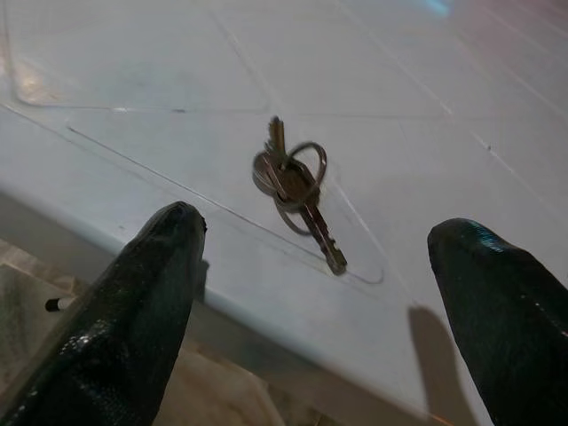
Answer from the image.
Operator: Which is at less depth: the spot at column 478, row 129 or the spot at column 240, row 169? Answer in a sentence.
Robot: The nearer to the camera, of the spot at column 478, row 129 and the spot at column 240, row 169, is the spot at column 240, row 169.
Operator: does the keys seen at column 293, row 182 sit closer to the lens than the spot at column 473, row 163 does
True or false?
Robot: True.
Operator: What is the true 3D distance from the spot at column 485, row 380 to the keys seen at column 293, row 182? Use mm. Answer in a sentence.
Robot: The Euclidean distance from the spot at column 485, row 380 to the keys seen at column 293, row 182 measures 89 millimeters.
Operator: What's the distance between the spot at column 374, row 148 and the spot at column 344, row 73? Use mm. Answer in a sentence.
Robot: The distance of the spot at column 374, row 148 from the spot at column 344, row 73 is about 65 millimeters.
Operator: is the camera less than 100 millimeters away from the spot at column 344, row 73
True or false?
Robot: False.
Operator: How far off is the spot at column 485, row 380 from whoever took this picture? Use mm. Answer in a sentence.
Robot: Looking through the camera, the spot at column 485, row 380 is about 76 millimeters away.
